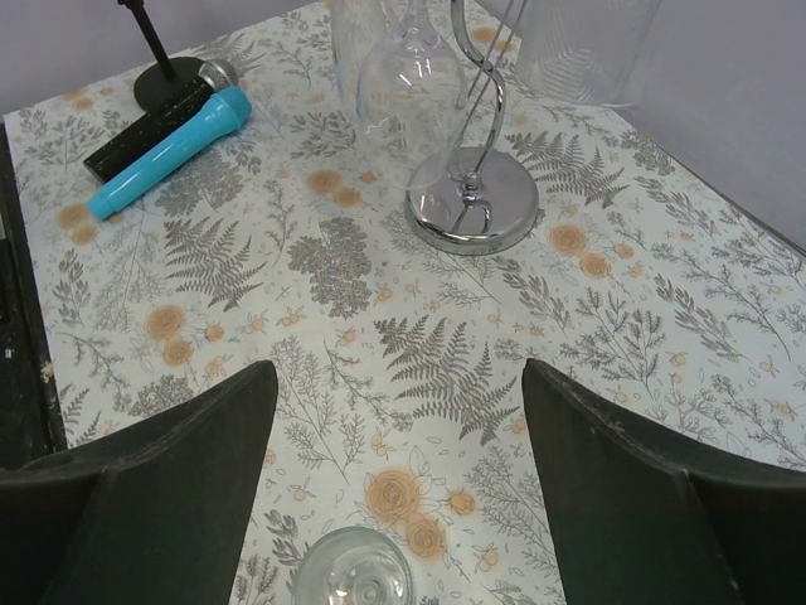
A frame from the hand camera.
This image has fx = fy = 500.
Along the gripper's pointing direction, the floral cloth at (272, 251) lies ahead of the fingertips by 31.2 centimeters.
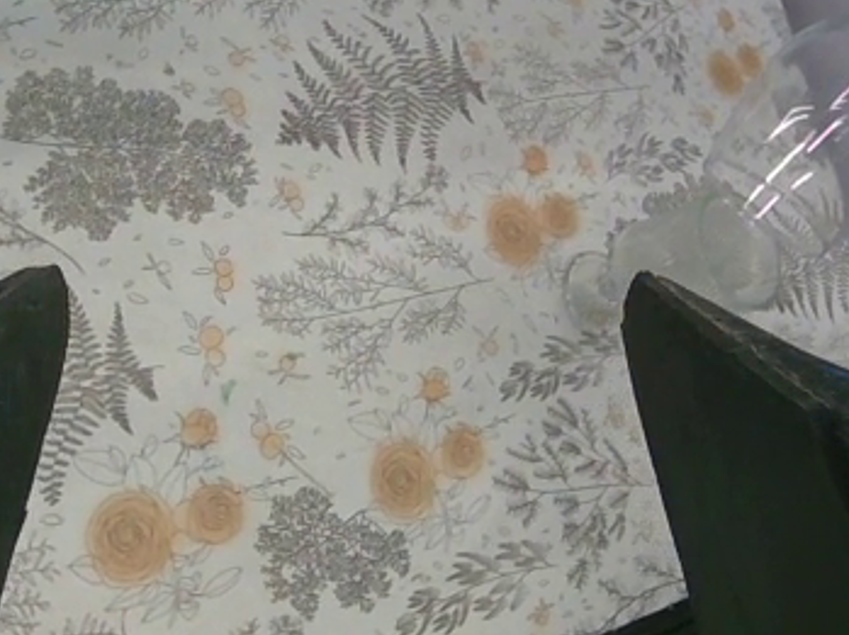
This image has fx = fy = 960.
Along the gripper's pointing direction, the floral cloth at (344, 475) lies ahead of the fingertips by 11.3 centimeters.
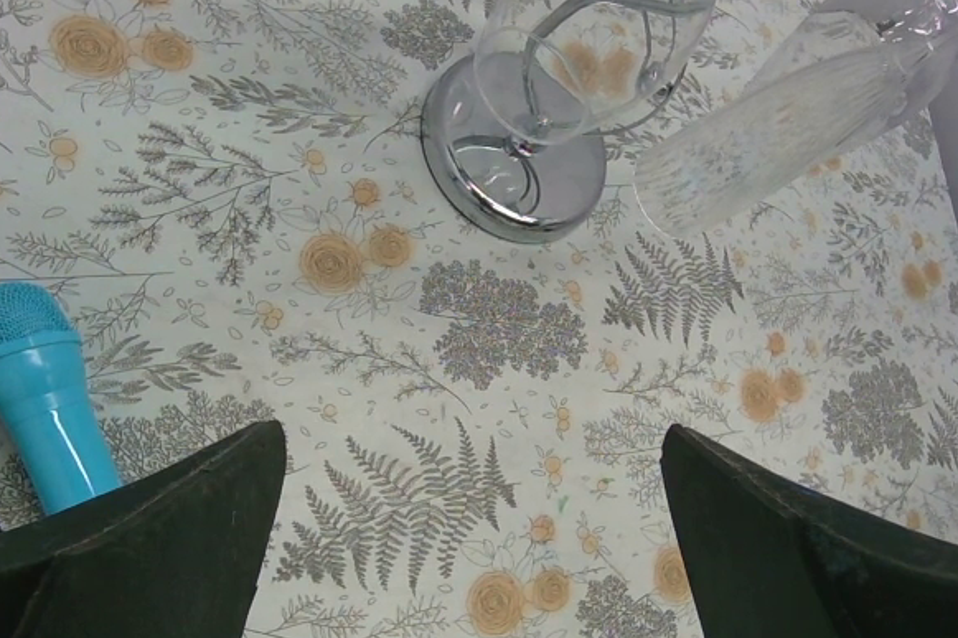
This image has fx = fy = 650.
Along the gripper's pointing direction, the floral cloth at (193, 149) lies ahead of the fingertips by 25.9 centimeters.
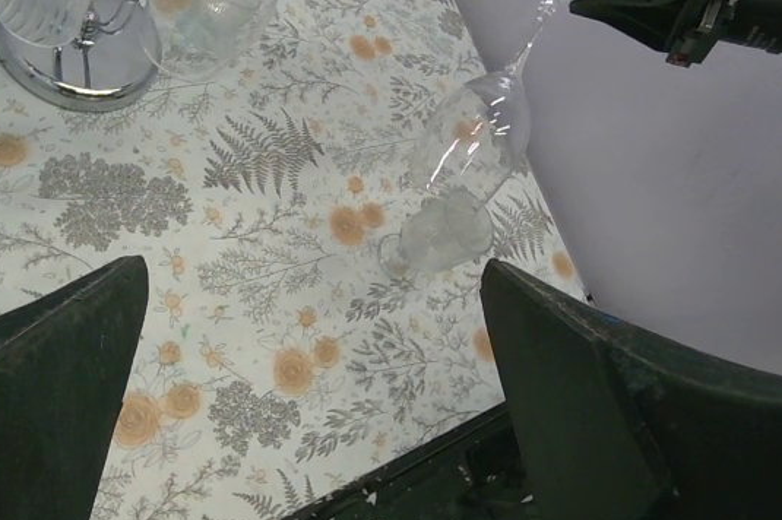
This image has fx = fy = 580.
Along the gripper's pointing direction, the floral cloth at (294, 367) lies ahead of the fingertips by 13.9 centimeters.
